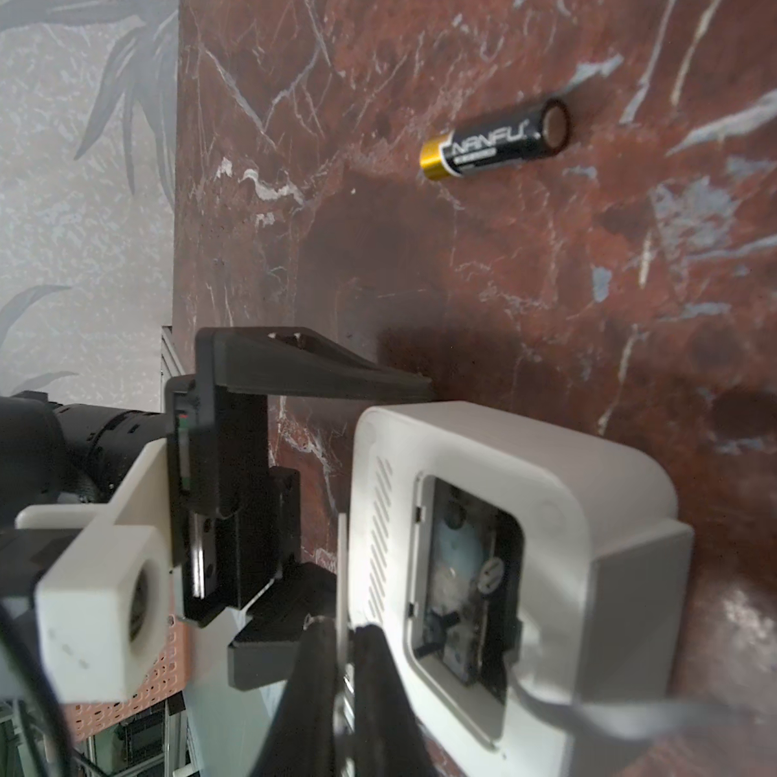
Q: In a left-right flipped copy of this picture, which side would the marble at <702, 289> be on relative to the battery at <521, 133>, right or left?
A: left
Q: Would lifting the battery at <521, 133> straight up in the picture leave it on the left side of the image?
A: no
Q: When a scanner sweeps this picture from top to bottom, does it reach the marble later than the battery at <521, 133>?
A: yes
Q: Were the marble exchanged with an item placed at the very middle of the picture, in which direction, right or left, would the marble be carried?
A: left
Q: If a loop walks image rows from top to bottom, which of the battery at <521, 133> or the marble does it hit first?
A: the battery
